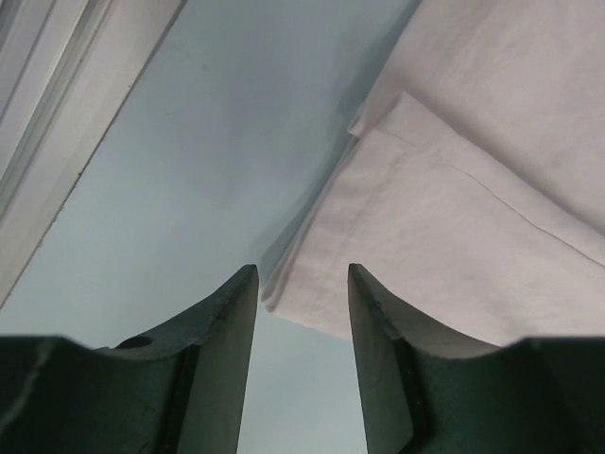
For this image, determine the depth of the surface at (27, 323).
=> roughly 19.9 cm
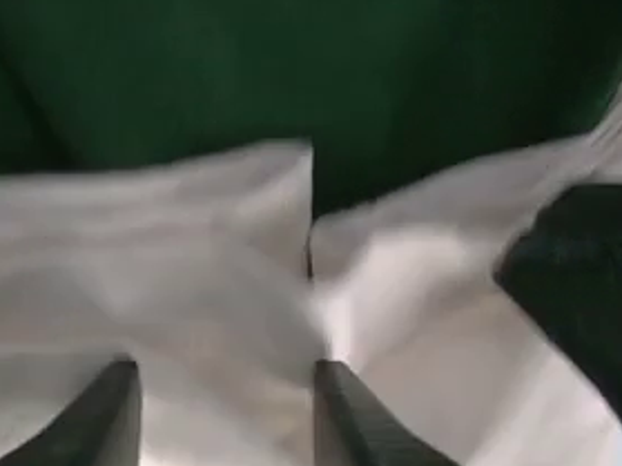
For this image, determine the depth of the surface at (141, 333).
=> roughly 14.7 cm
